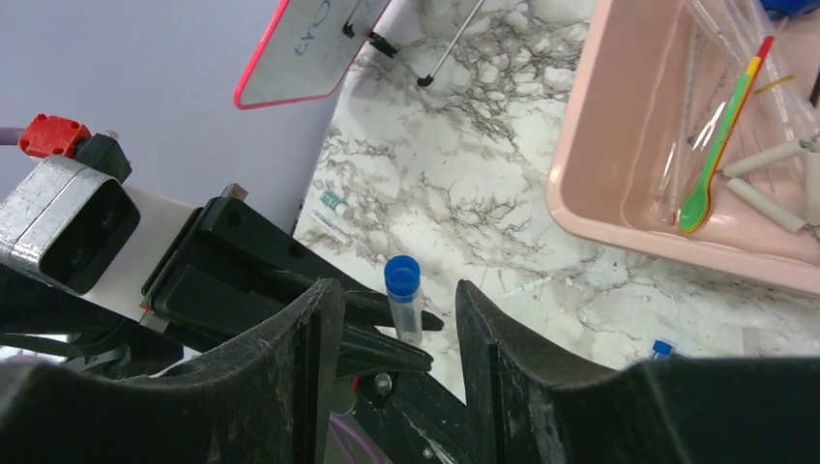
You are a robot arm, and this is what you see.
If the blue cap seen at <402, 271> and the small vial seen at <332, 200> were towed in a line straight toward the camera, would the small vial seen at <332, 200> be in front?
no
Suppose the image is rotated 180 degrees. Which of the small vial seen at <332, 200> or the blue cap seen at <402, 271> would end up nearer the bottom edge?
the small vial
